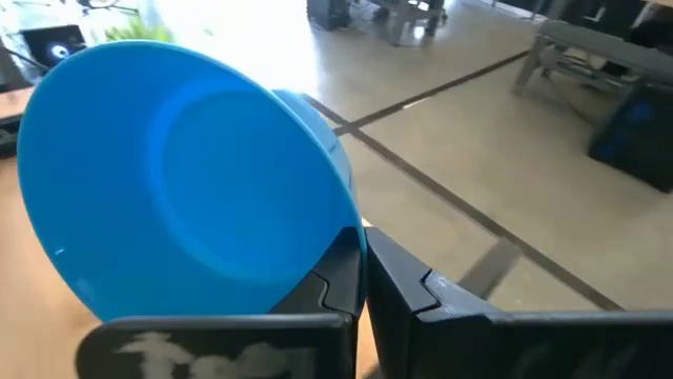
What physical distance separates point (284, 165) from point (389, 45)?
133.44 inches

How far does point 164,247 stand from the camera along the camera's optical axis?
0.488 feet

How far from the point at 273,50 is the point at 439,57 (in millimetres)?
1476

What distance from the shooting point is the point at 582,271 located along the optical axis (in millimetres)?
1468

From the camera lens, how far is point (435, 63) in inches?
117.31

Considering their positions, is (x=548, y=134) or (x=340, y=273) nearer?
(x=340, y=273)

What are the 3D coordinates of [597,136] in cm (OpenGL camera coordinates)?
(159.2, 31.3, -205.0)

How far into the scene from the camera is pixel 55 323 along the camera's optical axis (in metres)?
0.31

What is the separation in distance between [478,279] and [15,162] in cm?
57.7

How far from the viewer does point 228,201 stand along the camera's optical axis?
0.491 feet

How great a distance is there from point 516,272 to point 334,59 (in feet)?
7.12

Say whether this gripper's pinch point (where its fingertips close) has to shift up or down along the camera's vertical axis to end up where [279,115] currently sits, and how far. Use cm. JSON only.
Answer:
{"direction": "up", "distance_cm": 4.6}

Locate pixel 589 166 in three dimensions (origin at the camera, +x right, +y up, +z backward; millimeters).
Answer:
(1532, 127, -2039)

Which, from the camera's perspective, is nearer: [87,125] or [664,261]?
[87,125]

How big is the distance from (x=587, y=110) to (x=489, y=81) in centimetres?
74.1

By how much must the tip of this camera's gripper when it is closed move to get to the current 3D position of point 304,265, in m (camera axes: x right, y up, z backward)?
(-0.024, -0.015, -0.038)

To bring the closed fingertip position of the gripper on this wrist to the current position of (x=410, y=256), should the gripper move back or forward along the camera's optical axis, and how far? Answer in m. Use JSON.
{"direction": "back", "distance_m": 0.026}

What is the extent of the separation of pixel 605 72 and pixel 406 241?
2.08 meters

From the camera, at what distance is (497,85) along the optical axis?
275.8 centimetres

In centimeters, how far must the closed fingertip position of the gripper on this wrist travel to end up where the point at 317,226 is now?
3.7

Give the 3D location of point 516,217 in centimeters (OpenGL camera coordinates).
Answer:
(89.2, -14.5, -167.2)

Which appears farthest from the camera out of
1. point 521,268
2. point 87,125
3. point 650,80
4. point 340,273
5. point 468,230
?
point 650,80

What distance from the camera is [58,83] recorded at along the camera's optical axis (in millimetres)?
99

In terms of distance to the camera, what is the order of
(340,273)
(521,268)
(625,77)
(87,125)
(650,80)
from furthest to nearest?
(625,77) → (650,80) → (521,268) → (87,125) → (340,273)

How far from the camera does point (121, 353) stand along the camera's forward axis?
3.3cm

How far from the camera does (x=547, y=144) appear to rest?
217.3cm

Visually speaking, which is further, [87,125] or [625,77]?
[625,77]
